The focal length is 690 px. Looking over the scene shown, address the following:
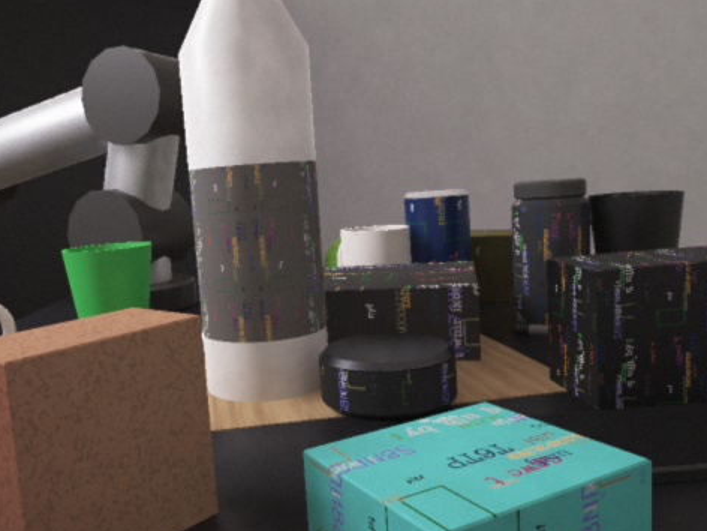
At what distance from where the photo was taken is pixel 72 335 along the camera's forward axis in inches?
10.27

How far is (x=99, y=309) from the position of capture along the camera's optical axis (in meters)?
0.608

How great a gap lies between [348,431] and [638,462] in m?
0.181

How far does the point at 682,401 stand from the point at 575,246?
206 millimetres

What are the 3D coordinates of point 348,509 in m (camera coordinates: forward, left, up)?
(0.242, 0.002, -0.085)

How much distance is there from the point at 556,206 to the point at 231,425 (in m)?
0.335

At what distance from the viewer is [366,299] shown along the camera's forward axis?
534mm

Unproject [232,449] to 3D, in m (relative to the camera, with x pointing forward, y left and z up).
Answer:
(0.375, 0.066, -0.101)

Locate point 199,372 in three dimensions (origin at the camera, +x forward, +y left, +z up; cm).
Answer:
(29.0, 6.6, -4.6)

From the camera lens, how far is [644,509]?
24.9cm

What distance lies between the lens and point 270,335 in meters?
0.448

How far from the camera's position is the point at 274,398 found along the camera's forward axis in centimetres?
45.3

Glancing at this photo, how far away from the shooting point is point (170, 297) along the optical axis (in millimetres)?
793

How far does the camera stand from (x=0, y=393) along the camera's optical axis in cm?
22.6

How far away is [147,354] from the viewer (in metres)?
0.268
